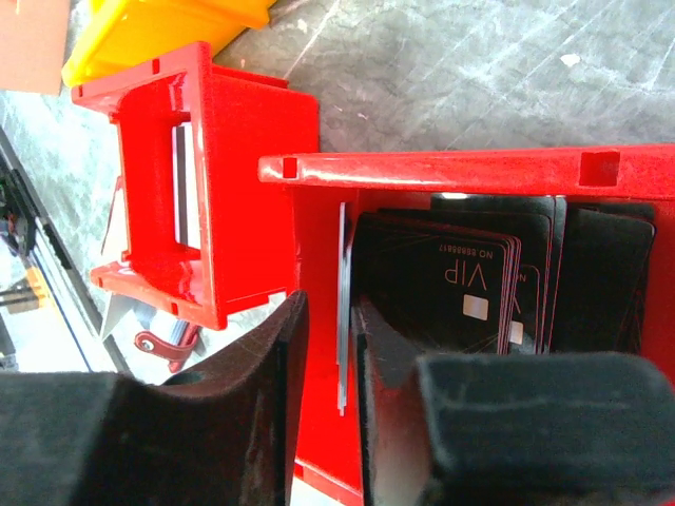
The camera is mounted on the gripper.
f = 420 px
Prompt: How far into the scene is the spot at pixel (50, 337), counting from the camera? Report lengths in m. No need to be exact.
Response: 0.66 metres

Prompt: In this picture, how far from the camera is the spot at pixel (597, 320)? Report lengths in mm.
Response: 144 millimetres

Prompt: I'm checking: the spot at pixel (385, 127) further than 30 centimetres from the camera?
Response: No

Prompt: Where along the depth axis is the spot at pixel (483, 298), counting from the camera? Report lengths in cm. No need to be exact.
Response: 16 centimetres

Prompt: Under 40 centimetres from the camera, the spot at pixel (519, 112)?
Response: Yes

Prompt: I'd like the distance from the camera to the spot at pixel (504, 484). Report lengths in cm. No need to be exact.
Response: 3 centimetres

